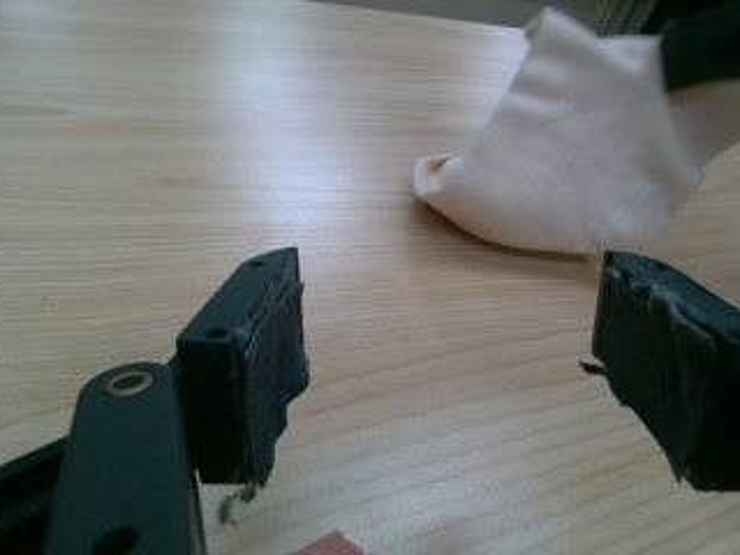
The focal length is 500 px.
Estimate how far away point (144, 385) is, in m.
0.07
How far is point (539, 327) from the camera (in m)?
0.18
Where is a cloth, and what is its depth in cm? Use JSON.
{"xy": [574, 179], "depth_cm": 18.9}
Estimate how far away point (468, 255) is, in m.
0.20
